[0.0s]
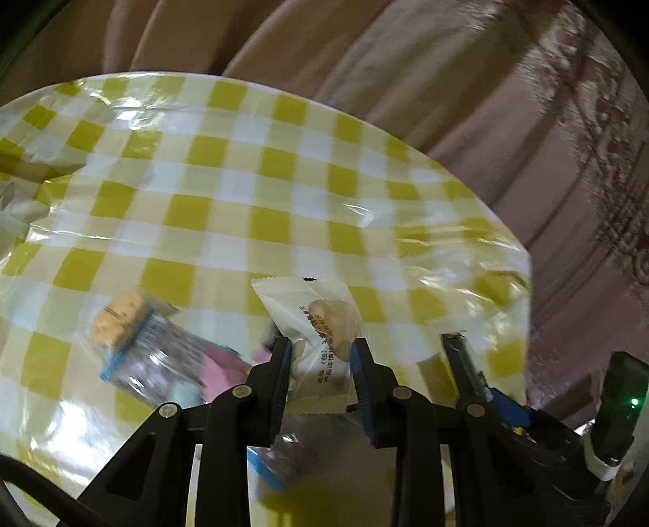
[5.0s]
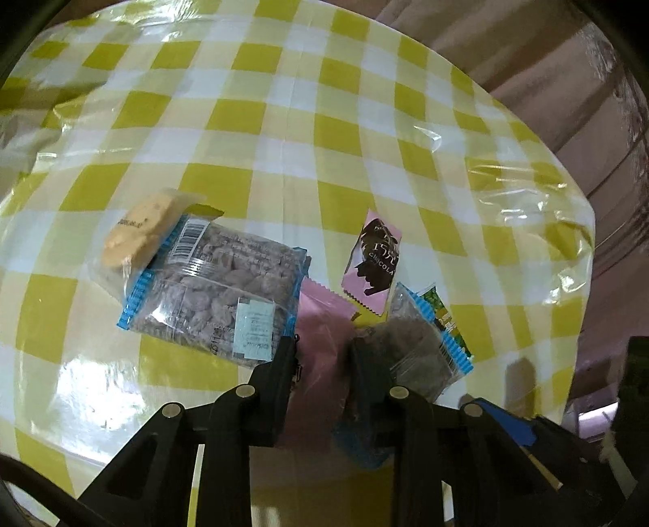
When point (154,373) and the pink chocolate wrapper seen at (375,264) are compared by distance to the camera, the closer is point (154,373).
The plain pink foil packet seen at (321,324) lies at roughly 11.6 cm from the camera.
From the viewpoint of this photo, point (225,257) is 12.8 cm away.
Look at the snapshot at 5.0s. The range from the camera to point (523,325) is 23.4 cm.
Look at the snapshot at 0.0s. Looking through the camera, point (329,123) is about 38.2 cm away.
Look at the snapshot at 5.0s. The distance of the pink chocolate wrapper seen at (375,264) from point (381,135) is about 20.2 cm.
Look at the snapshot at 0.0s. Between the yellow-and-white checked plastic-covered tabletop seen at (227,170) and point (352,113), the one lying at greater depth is point (352,113).
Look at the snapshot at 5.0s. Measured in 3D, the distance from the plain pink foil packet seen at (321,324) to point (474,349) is 15.8 cm.
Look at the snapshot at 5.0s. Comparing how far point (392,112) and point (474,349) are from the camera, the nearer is point (474,349).
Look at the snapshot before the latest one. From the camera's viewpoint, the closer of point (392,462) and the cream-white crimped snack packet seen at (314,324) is the cream-white crimped snack packet seen at (314,324).
